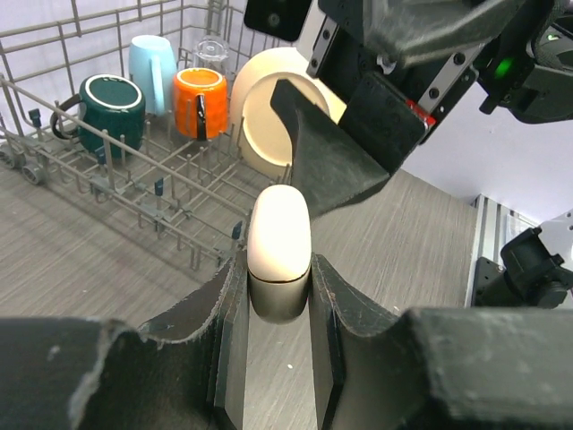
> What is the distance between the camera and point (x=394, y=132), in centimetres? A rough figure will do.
roughly 20 cm
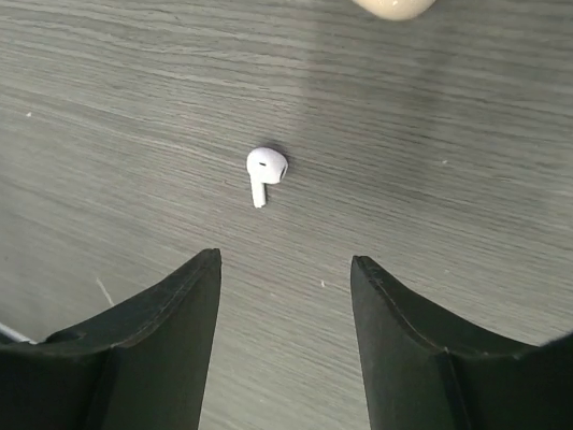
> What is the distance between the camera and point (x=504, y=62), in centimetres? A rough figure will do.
roughly 14 cm
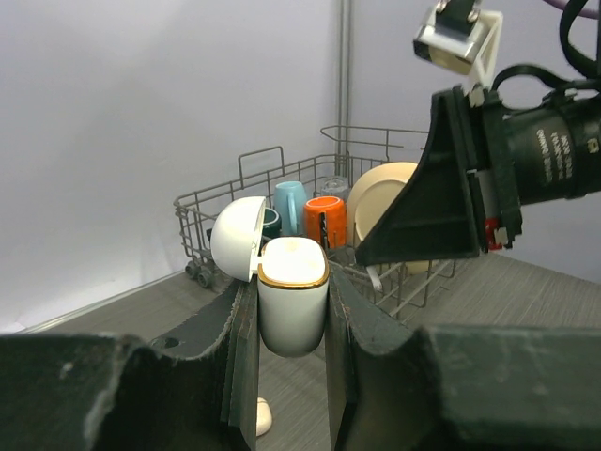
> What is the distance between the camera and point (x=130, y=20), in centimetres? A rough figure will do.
roughly 60 cm
